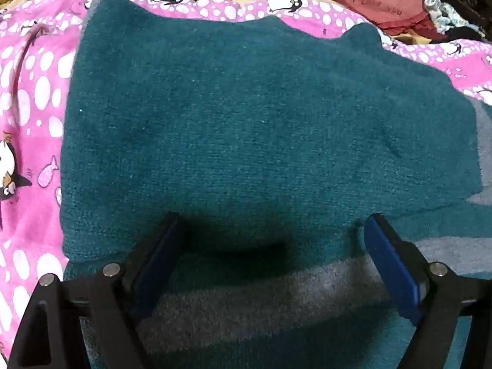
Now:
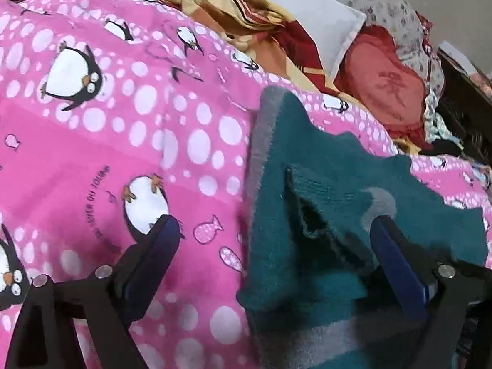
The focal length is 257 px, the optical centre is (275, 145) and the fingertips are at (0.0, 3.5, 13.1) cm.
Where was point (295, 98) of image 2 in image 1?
[118, 1]
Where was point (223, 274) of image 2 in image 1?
[55, 217]
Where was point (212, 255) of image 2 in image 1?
[49, 198]
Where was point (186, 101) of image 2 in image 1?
[34, 58]
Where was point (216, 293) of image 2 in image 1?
[46, 238]
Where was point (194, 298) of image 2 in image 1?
[23, 243]
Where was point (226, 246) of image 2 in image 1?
[59, 186]
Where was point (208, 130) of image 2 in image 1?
[48, 73]
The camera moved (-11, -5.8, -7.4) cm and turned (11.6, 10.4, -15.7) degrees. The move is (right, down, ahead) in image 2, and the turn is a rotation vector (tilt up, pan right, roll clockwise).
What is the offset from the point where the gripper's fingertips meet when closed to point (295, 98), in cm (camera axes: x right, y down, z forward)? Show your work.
Same point in image 1: (118, 1)
Lens distortion: too large to triangulate
Depth ≈ 19.1 cm
Right of the camera = (x - centre x) * depth / focal length = (295 - 275) * 19.1 / 257 = 1.5 cm
Down from the camera = (y - centre y) * depth / focal length = (98 - 145) * 19.1 / 257 = -3.5 cm
Offset = (right, down, depth) - fingertips = (1.5, -3.5, 19.1) - (0.0, 3.5, 13.1) = (1.5, -7.0, 6.0) cm
Between the fingers? no
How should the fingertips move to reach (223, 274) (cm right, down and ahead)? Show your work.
Same point in image 1: (55, 217)
Lens distortion: too large to triangulate
Depth ≈ 13.8 cm
Right of the camera ≈ -3.1 cm
Down from the camera ≈ 7.7 cm
Offset = (right, down, depth) - fingertips = (-3.1, 7.7, 13.8) - (0.0, 3.5, 13.1) = (-3.1, 4.2, 0.7) cm
Between the fingers? no
